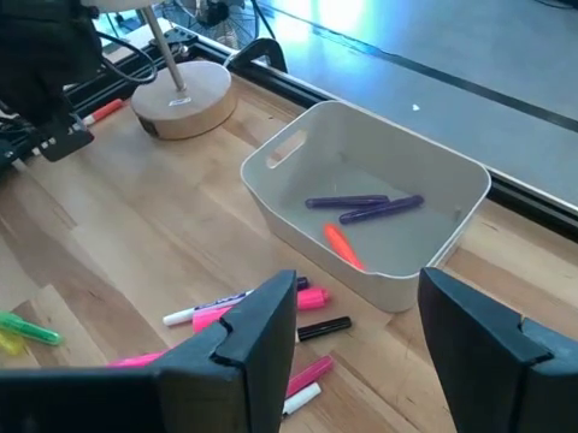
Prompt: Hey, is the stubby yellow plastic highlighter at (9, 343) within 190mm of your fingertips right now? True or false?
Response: false

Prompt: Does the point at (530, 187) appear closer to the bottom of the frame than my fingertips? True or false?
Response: False.

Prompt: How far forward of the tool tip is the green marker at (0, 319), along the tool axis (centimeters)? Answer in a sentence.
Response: Moving straight along its axis, the tool tip reaches the level of the green marker at (0, 319) after 21.6cm.

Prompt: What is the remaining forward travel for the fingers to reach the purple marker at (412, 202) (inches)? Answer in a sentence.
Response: Looking down the gripper's axis, the fingertips are behind the purple marker at (412, 202) by 11.4in.

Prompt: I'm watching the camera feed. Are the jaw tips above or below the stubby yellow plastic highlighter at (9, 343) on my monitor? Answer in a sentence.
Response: The jaw tips appear above the stubby yellow plastic highlighter at (9, 343) in the frame.

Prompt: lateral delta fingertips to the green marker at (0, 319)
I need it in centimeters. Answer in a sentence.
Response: The horizontal offset in the image from the tool tip to the green marker at (0, 319) is 32.4cm left.

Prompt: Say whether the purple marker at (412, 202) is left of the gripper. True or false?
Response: false

